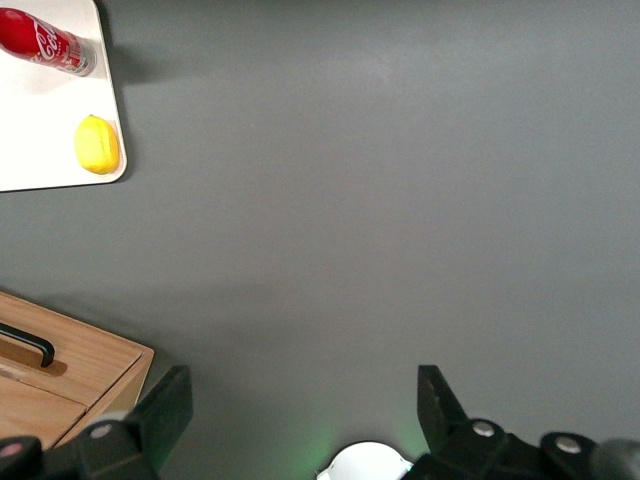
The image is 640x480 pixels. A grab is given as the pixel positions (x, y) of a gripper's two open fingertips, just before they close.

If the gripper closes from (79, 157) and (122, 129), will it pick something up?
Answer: Yes

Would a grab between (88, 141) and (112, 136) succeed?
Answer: No

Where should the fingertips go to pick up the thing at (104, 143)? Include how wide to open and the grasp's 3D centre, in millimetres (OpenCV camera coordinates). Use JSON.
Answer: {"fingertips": [[73, 144], [129, 140]], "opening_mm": 86, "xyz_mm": [-335, -147, 574]}

